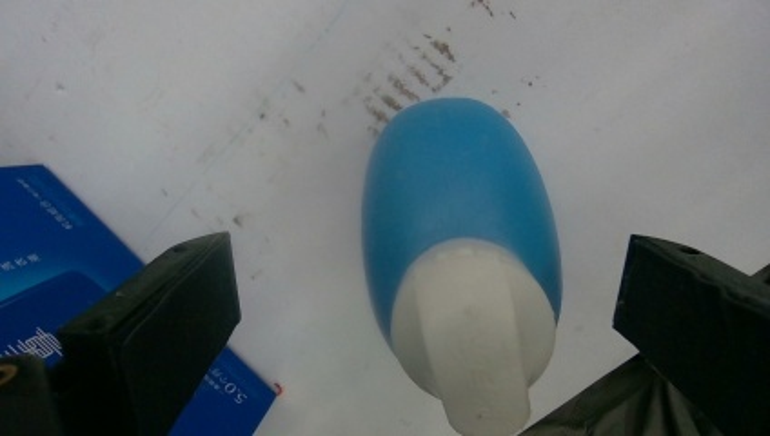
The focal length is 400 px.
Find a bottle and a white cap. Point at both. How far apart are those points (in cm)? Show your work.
Bottle: pixel (458, 229), depth ≈ 8.9 cm
White cap: pixel (474, 322), depth ≈ 7.1 cm
Offset in the image plane ≈ 1.6 cm
Depth offset = 8.9 − 7.1 = 1.8 cm
Total distance = √(offset in the image plane² + depth offset²) = √(1.6² + 1.8²) = 2.4 cm
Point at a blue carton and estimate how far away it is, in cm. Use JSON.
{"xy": [68, 260], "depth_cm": 24.9}
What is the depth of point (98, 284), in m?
0.254
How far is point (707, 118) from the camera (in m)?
0.234
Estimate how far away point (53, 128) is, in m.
0.282
